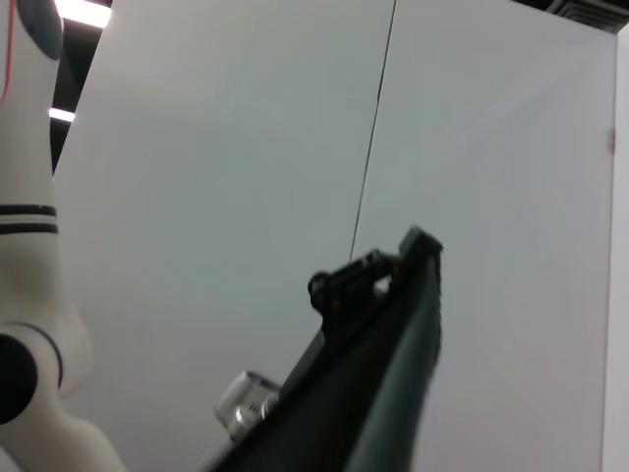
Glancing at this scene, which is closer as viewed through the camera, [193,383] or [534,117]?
[193,383]

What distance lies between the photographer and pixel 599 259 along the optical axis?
92.3 centimetres

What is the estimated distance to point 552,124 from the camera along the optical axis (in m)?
0.962

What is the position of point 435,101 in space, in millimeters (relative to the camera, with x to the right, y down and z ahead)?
(178, -211, 930)

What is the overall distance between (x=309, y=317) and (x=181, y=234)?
209mm

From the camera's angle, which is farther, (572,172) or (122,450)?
(572,172)

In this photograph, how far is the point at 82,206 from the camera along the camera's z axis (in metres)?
0.804

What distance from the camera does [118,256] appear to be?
796mm

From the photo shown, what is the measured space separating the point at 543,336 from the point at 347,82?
47.5 centimetres

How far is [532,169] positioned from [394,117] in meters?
0.231

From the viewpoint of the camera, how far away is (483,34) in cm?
97.5

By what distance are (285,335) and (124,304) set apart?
21.5 cm

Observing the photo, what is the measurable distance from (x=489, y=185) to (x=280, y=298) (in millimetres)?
366

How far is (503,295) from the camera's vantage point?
2.857ft

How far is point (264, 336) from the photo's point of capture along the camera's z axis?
803 mm

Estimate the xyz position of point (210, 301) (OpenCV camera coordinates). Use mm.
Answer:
(-149, 86, 803)

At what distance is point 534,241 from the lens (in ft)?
2.964

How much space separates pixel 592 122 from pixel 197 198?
0.647 m

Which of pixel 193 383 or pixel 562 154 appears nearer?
pixel 193 383

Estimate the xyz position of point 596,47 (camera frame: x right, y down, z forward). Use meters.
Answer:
(0.467, -0.323, 1.022)

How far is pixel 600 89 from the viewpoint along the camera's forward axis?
1002 millimetres
